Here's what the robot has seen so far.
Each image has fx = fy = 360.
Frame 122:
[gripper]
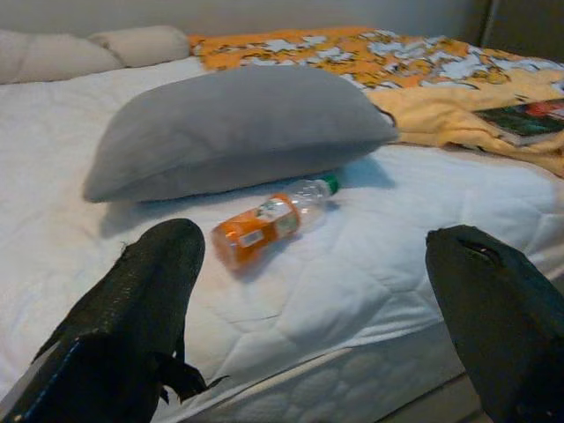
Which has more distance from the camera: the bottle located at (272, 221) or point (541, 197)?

Point (541, 197).

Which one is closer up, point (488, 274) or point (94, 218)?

Point (488, 274).

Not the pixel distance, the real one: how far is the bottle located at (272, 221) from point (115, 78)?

85.8 centimeters.

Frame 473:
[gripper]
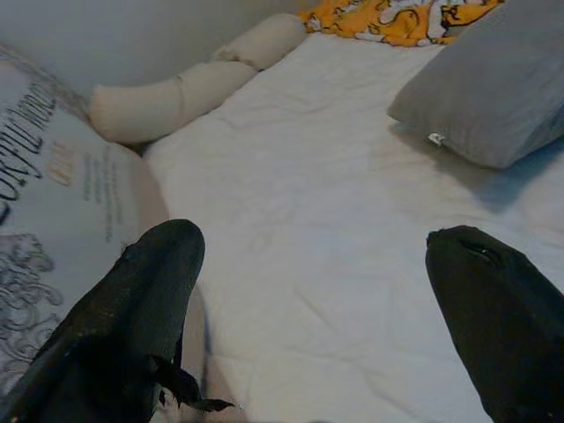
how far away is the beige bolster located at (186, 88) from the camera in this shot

97.9 centimeters.

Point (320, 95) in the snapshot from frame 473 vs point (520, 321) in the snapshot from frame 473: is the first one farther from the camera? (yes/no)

Yes.

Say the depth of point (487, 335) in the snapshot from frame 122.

7.3 centimeters.

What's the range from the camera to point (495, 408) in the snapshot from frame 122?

7.1 centimeters.

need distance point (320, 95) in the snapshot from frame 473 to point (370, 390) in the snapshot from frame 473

64.2 centimeters.

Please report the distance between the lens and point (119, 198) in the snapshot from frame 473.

61.2 centimeters.

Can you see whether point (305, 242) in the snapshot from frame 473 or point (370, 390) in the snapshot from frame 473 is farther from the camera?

Point (305, 242) in the snapshot from frame 473.

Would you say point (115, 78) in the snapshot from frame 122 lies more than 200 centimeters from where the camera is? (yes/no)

No.

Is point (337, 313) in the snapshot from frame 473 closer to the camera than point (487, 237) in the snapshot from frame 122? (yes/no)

No.

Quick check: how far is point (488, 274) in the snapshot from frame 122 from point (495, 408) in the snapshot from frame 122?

2.6 centimeters.

